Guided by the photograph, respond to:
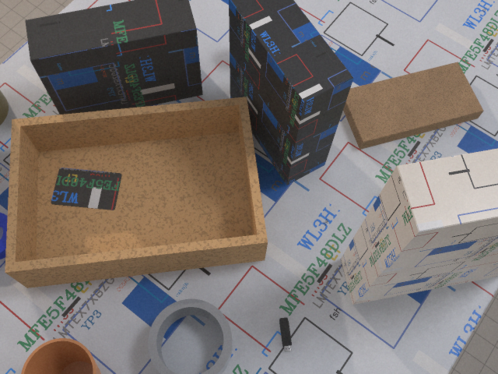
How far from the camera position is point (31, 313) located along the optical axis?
0.70 metres

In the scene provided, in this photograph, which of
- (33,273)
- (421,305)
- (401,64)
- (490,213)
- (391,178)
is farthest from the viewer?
(401,64)

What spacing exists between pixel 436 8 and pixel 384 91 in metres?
0.20

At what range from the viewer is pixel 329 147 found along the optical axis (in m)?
0.73

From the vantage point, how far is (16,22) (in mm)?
1734

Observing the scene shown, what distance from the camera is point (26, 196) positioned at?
2.321ft

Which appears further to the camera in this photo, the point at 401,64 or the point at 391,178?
the point at 401,64

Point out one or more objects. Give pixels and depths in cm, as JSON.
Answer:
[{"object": "plug", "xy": [285, 334], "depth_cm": 68.7}]

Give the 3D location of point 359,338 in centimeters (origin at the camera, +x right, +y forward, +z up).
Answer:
(13.5, 69.3, -18.5)

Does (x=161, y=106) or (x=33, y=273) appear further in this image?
(x=161, y=106)

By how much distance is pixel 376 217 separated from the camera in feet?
1.82

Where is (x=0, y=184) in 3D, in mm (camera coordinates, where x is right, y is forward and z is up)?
(-335, 764, 4)

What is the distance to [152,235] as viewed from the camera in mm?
737

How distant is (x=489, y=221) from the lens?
46.7cm

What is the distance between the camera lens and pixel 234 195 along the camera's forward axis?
0.76 m

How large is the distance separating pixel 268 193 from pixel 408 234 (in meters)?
0.31

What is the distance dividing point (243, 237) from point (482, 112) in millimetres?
401

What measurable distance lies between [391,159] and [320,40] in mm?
249
